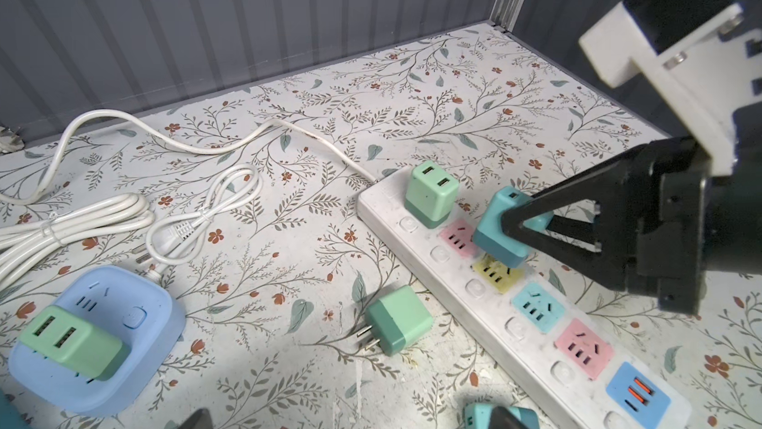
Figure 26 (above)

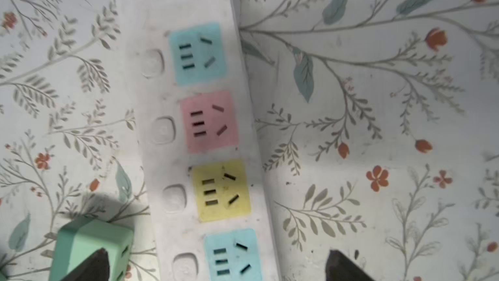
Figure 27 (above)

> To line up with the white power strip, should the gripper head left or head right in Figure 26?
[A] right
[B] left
A
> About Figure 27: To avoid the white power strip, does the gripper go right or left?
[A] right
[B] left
A
